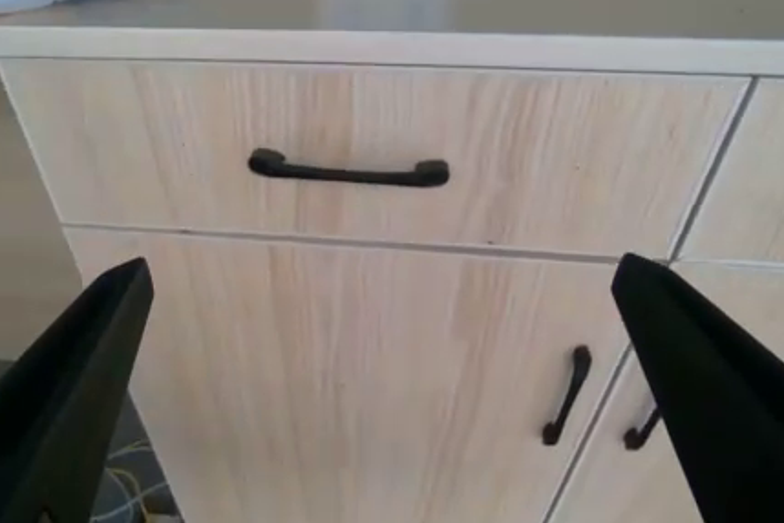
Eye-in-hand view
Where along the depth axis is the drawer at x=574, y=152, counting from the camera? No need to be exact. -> Roughly 38 cm.
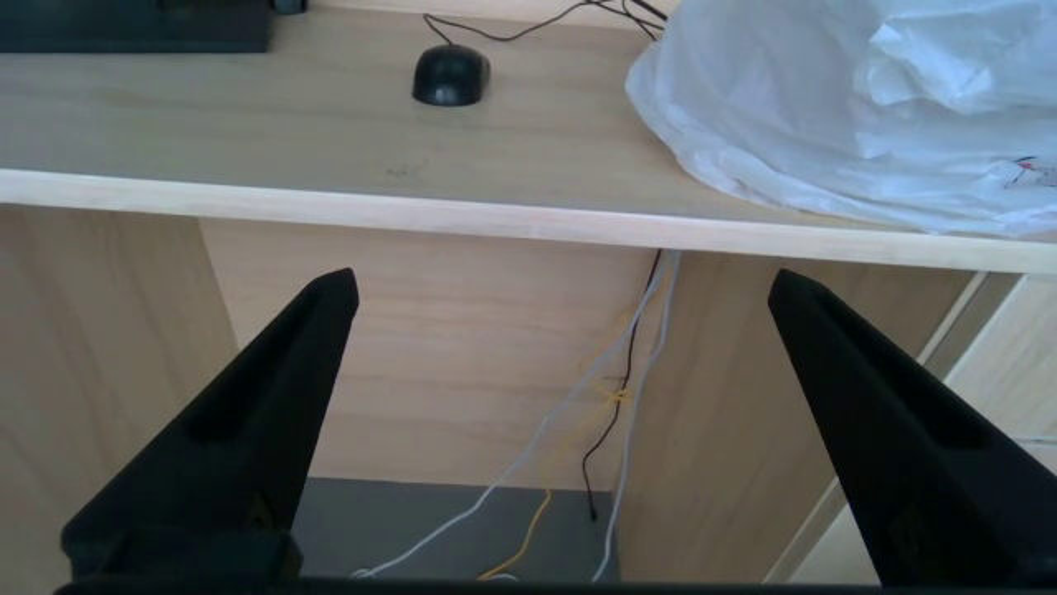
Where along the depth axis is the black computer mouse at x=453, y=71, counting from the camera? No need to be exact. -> Roughly 37 cm.
